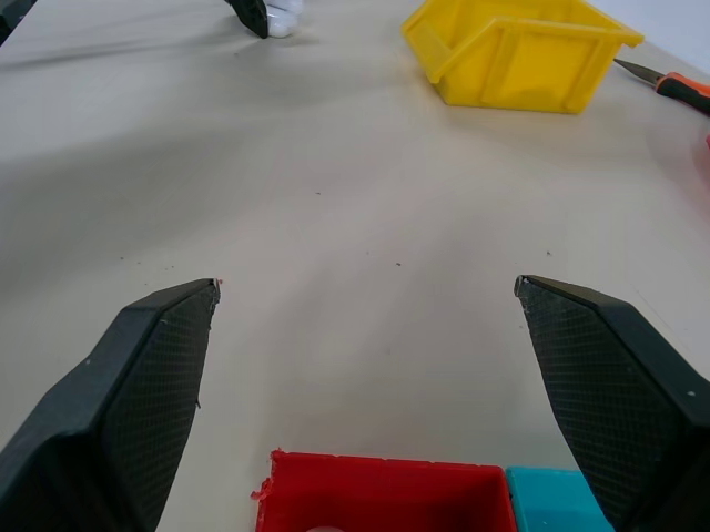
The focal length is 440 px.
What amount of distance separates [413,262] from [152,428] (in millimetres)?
183

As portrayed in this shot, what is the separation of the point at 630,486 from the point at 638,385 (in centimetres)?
1.5

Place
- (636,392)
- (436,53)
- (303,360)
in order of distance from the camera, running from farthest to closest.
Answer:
1. (436,53)
2. (303,360)
3. (636,392)

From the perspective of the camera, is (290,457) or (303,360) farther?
(303,360)

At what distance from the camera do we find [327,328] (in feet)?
0.648

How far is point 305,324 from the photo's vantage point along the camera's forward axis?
0.198 meters

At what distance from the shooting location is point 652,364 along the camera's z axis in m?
0.063

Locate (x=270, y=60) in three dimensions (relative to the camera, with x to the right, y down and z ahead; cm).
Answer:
(-7.7, -19.9, 41.6)

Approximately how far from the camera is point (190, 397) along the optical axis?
0.275ft

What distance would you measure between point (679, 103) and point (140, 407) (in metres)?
0.583

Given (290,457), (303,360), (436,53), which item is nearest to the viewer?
(290,457)

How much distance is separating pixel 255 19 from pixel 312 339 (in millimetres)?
377

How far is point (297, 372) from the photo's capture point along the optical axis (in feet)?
0.585

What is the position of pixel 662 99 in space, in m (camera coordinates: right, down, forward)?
(0.334, -0.182, 0.465)

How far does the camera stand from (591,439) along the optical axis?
74 mm

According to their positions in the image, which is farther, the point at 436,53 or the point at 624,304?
the point at 436,53

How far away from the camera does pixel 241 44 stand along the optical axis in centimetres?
43.8

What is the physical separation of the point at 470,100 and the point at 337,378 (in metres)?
0.303

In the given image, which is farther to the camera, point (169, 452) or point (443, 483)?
point (443, 483)

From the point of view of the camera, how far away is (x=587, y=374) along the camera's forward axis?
0.075 meters

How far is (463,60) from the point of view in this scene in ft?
1.171

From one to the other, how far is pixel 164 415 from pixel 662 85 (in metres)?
0.584

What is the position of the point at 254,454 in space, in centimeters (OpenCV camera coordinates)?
(-3.2, 6.2, 14.6)
